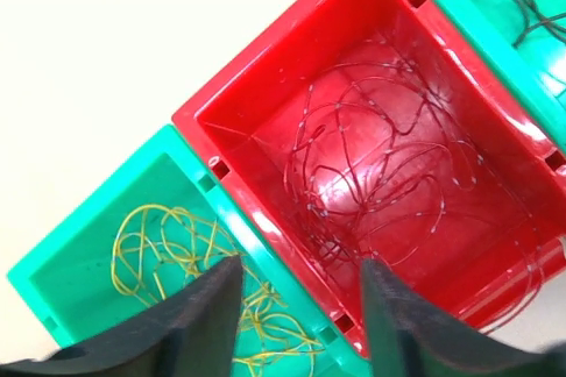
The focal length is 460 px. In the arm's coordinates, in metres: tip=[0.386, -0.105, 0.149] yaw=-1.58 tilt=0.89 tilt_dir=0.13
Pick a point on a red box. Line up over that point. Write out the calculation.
Red box: pixel (360, 133)
Spot straight below the gripper: (346, 239)
Offset right in the picture ≈ 0.008 m
Offset up in the picture ≈ 0.063 m
Picture right, in the arm's axes = (cos(yaw), sin(yaw)) = (cos(-1.58), sin(-1.58)) = (-0.009, -1.000)
Picture up, in the arm's axes = (-sin(yaw), cos(yaw)) = (1.000, -0.009)
Move = offset right × picture right + offset up × picture up = 0.008 × (-0.009, -1.000) + 0.063 × (1.000, -0.009) = (0.063, -0.009) m
Goal = tip + move = (0.386, -0.105) + (0.063, -0.009) = (0.449, -0.114) m
Distance to move = √(0.063² + (-0.009)²) = 0.064 m
Lined up before the move (within 0.02 m)? 0.064 ≥ 0.02, so no
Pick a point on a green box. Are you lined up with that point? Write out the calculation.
Green box: pixel (63, 279)
Spot straight below the gripper: (346, 239)
Offset right in the picture ≈ -0.148 m
Offset up in the picture ≈ -0.018 m
Picture right, in the arm's axes = (cos(yaw), sin(yaw)) = (cos(-1.58), sin(-1.58)) = (-0.009, -1.000)
Picture up, in the arm's axes = (-sin(yaw), cos(yaw)) = (1.000, -0.009)
Move = offset right × picture right + offset up × picture up = -0.148 × (-0.009, -1.000) + (-0.018) × (1.000, -0.009) = (-0.017, 0.148) m
Goal = tip + move = (0.386, -0.105) + (-0.017, 0.148) = (0.369, 0.043) m
Distance to move = √((-0.017)² + 0.148²) = 0.149 m
Lined up (within 0.02 m)? 0.149 ≥ 0.02, so no
